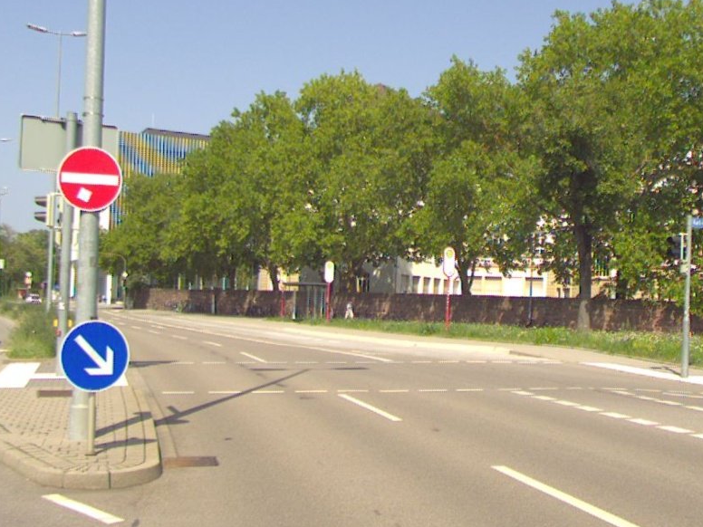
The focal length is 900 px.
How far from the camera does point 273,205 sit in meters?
65.0

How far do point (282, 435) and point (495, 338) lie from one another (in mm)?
23865

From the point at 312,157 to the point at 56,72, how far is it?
55033 mm

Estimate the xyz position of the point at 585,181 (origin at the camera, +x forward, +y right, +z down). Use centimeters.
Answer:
(3374, 884, -295)

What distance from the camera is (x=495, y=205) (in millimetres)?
51130

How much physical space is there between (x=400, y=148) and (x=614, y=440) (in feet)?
156

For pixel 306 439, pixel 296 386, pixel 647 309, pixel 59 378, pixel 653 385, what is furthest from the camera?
pixel 647 309

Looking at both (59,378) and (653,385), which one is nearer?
(59,378)

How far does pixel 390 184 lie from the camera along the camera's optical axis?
57.4 metres

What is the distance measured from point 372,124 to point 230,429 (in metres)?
56.2

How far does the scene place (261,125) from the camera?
74.9 metres

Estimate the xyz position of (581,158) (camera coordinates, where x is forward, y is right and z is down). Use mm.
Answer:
(32379, 8312, -3627)

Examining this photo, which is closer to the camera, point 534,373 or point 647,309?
point 534,373

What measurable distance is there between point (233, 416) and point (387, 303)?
53768mm

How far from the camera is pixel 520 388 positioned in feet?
48.2

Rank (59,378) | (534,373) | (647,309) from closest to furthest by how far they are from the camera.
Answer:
(59,378) → (534,373) → (647,309)

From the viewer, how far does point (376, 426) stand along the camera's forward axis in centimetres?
1027

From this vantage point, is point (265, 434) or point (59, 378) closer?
point (59, 378)

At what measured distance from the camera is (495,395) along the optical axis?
45.1 feet

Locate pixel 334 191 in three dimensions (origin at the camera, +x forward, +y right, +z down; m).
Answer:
(58.79, -1.04, -4.48)

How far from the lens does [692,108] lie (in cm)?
4596

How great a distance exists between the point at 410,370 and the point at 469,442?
8.73 metres

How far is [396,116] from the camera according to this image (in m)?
56.7
